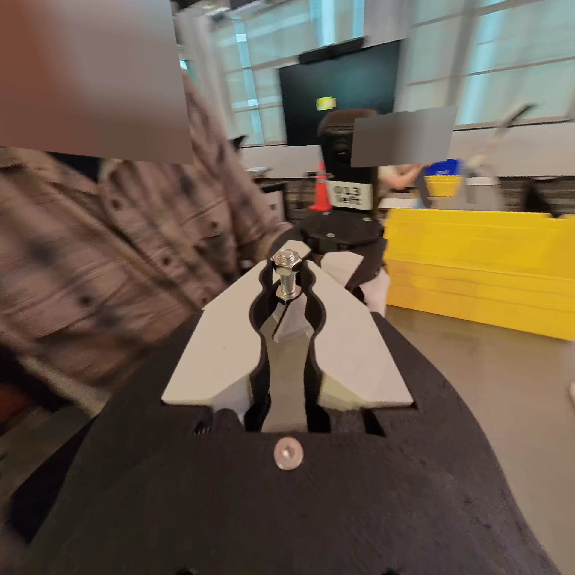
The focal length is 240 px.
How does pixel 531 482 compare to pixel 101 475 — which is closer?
pixel 101 475

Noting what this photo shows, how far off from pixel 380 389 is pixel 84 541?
2.59 inches

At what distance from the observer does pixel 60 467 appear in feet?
0.87

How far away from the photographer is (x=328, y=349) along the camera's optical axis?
0.08m

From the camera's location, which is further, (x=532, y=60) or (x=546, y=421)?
(x=532, y=60)

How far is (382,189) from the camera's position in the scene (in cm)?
222.2

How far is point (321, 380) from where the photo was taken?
2.75 inches

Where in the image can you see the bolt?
(287,284)

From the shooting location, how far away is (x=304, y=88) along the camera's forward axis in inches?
128.00

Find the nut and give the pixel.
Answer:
[285,263]

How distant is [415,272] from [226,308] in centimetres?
34.4

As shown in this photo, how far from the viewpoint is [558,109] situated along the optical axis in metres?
3.39

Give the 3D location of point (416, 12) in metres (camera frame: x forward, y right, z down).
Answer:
(3.468, 1.858, -3.954)

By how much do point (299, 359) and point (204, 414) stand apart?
314 mm

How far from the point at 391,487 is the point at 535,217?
1.891 ft

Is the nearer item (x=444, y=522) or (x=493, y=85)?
(x=444, y=522)

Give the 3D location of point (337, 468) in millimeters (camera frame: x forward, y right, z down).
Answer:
(47, 10, 36)

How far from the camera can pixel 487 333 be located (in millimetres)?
358

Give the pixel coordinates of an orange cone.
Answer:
[322, 193]

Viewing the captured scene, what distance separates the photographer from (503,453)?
0.792 feet
